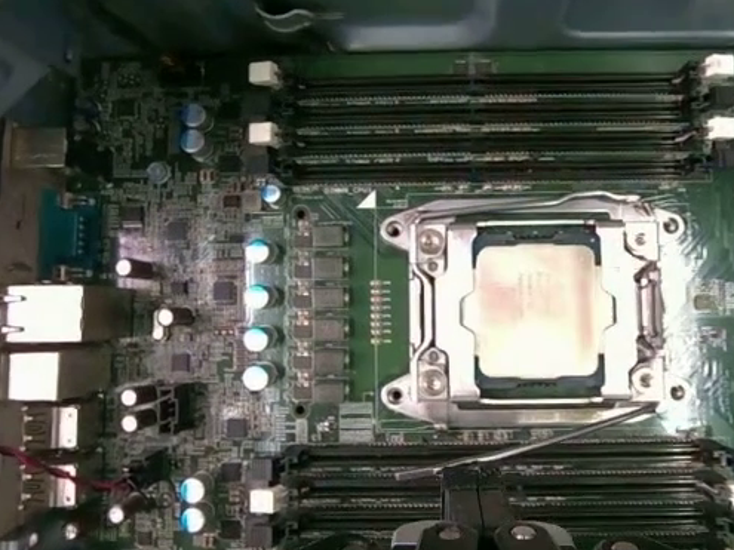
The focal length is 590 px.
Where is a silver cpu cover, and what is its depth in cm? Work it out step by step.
Location: (536, 300)
Edge pixels: (411, 309), (662, 309)
Size in pixels = 662 - 411 = 251 px
Physical size ~ 8.2 cm
Depth = focal length * physical size / size in pixels = 590 * 8.2 / 251 = 19.3 cm
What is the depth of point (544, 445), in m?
0.193
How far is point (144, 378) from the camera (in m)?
0.197
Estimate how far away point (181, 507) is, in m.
0.190
